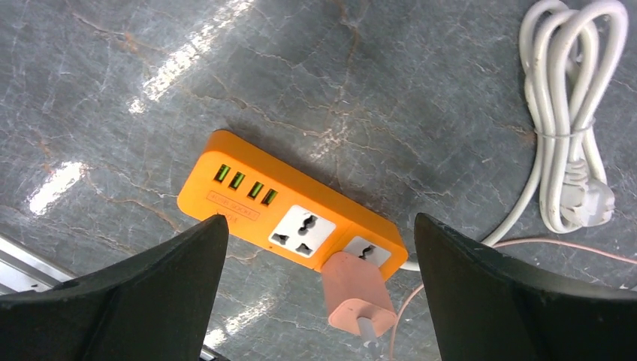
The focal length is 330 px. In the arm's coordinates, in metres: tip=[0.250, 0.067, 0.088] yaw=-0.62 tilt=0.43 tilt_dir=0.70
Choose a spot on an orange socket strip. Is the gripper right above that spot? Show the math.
Orange socket strip: pixel (284, 210)
Going straight down, the gripper lands at: (306, 155)
Error right in the image ≈ -0.016 m
Error up in the image ≈ -0.024 m
Image right, in the arm's axes = (cos(yaw), sin(yaw)) = (cos(-0.62), sin(-0.62)) = (0.814, -0.581)
Image up, in the arm's axes = (-sin(yaw), cos(yaw)) = (0.581, 0.814)
Move = error right * image right + error up * image up = -0.016 * (0.814, -0.581) + (-0.024) * (0.581, 0.814) = (-0.027, -0.010) m
New position = tip + move = (0.250, 0.067) + (-0.027, -0.010) = (0.223, 0.057) m
Distance to move = sqrt((-0.027)^2 + (-0.010)^2) = 0.029 m
Lined up (within 0.02 m)? 0.029 >= 0.02, so no
